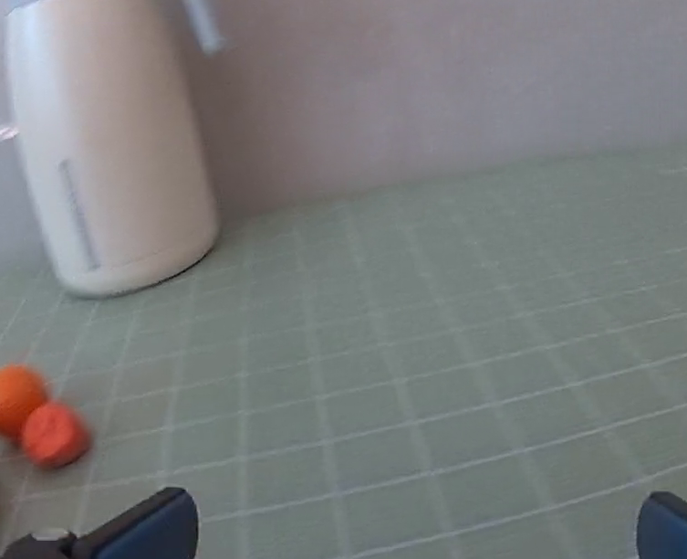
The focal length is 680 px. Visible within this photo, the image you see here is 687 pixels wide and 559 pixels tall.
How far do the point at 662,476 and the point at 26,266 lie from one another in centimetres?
52.9

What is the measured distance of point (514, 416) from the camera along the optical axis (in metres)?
0.273

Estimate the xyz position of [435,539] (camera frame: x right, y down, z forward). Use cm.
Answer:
(3.1, 8.9, 22.1)

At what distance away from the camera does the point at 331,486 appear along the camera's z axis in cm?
25.6

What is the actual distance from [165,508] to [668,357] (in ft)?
0.822

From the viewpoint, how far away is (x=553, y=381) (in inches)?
11.38

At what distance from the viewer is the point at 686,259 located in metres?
0.368

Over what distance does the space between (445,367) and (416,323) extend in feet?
0.150

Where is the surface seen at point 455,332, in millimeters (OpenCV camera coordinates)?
(57, 26, 342)

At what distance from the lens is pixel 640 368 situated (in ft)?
0.930

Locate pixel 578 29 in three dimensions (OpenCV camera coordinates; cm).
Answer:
(19.6, -21.9, 53.4)

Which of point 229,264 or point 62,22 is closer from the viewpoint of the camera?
point 62,22

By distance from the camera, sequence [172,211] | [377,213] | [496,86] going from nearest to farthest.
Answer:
1. [172,211]
2. [377,213]
3. [496,86]

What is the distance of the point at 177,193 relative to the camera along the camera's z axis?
1.496 ft

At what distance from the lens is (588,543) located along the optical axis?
0.204 metres

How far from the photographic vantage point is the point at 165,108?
437mm

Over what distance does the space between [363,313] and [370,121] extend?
23.2cm

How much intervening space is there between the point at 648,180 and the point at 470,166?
0.153m

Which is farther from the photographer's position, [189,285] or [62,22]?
[189,285]

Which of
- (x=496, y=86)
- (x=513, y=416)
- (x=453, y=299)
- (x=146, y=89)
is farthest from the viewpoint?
(x=496, y=86)

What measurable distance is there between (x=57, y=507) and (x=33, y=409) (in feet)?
0.204

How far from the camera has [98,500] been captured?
0.270 m

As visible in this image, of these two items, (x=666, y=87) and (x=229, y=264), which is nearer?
(x=229, y=264)
